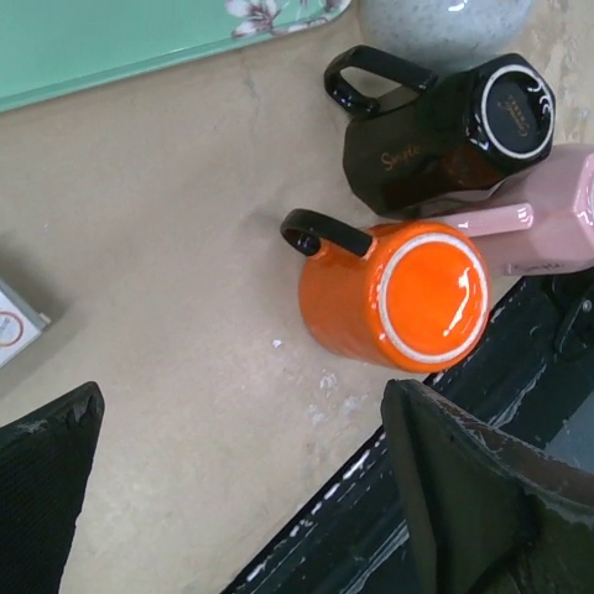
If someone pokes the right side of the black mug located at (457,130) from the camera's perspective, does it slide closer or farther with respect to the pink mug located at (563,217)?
Farther.

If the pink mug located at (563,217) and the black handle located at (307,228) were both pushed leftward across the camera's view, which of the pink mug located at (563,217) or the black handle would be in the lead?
The black handle.

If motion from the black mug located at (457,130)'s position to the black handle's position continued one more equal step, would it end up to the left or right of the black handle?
Left.

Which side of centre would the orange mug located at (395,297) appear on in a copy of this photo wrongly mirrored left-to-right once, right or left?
Left.

